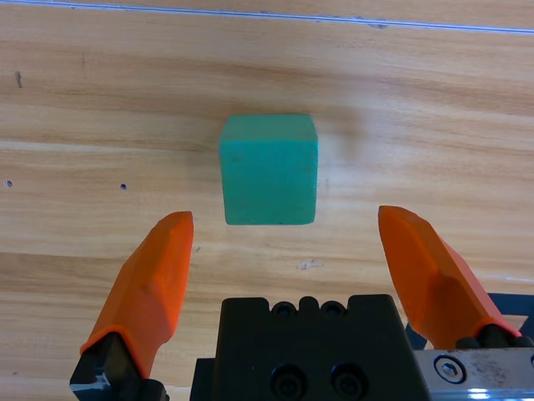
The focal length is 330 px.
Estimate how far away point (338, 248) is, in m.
0.205
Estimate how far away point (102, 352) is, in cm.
7.4
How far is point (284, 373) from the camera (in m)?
0.065
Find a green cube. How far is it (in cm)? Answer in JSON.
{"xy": [269, 169], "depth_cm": 13.6}
